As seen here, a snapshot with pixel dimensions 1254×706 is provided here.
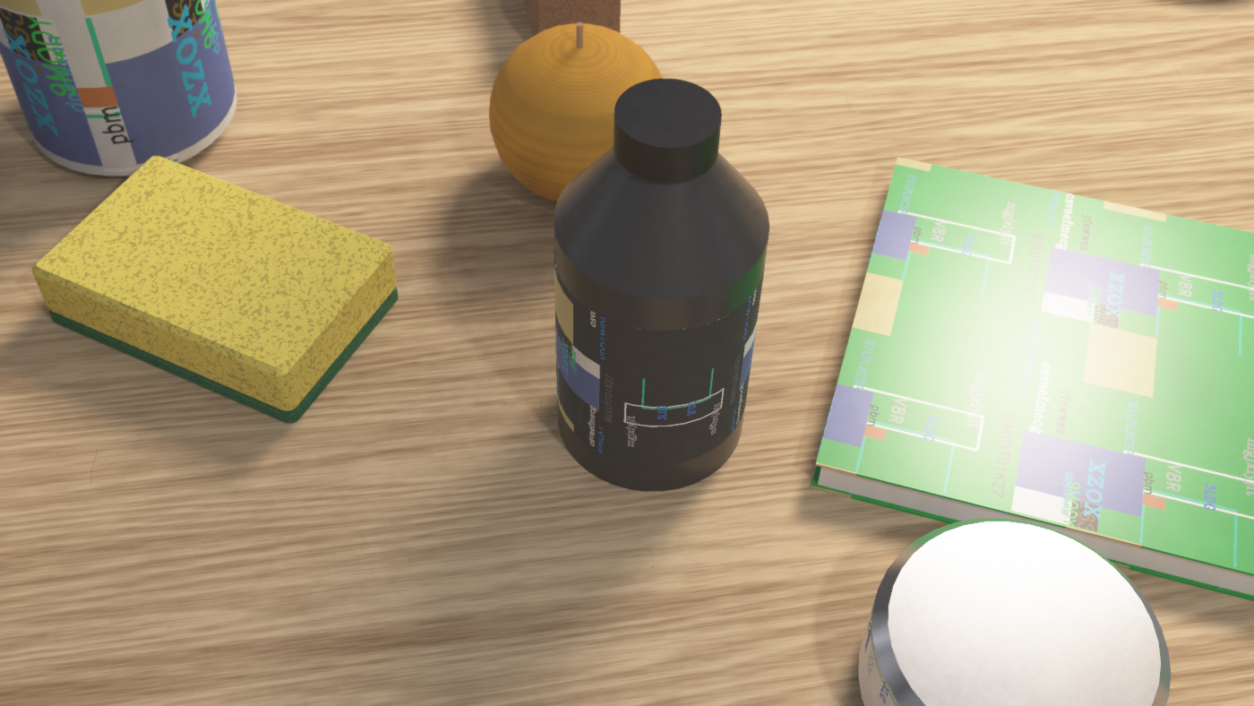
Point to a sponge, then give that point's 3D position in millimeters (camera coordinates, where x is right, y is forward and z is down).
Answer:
[220, 287], at (-141, 496, -23)

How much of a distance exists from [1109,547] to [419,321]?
0.25 metres

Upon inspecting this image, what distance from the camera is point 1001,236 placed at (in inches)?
21.37

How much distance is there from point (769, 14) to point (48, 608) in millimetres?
401

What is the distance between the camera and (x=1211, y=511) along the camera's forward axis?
46.2 cm

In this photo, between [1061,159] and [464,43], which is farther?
[464,43]

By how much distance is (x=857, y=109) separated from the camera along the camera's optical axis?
0.61 metres

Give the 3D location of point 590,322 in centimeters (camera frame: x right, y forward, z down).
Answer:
(-1.1, 42.6, -0.9)

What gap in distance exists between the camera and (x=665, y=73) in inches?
24.62

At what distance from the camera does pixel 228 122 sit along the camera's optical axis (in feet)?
1.92

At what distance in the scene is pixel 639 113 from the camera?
39.6 cm

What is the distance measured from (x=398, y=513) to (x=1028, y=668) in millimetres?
204

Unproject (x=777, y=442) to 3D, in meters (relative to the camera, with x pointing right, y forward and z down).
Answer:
(0.052, 0.494, 0.031)

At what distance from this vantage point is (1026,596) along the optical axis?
415mm

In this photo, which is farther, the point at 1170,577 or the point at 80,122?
the point at 80,122

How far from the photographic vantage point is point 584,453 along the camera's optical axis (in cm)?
47.8

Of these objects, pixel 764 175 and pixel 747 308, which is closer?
pixel 747 308

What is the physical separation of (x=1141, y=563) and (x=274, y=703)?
27.7 cm
